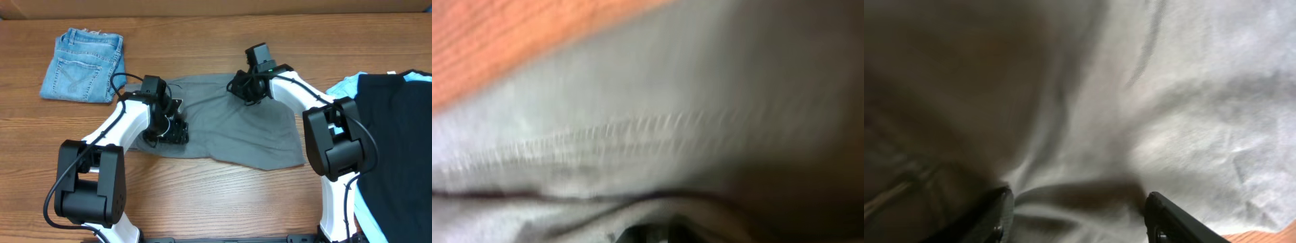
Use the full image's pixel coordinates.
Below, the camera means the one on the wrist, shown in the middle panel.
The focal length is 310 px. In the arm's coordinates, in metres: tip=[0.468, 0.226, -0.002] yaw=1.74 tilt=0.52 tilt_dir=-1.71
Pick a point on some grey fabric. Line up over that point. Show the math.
Grey fabric: at (592, 165)
Spot straight below the gripper: (660, 234)
Gap right in the picture ≈ -0.030 m
Gap up in the picture ≈ 0.015 m
Picture right, in the arm's axes = (cos(yaw), sin(yaw)) = (cos(1.74), sin(1.74)) = (-0.168, 0.986)
Picture up, in the arm's axes = (-sin(yaw), cos(yaw)) = (-0.986, -0.168)
Move = gap right × picture right + gap up × picture up = -0.030 × (-0.168, 0.986) + 0.015 × (-0.986, -0.168) = (-0.010, -0.032) m
New position = tip + move = (0.468, 0.226) + (-0.010, -0.032) = (0.458, 0.194) m
Length of the move = √((-0.010)² + (-0.032)²) = 0.034 m
Already lined up (within 0.02 m)? 0.034 ≥ 0.02, so no
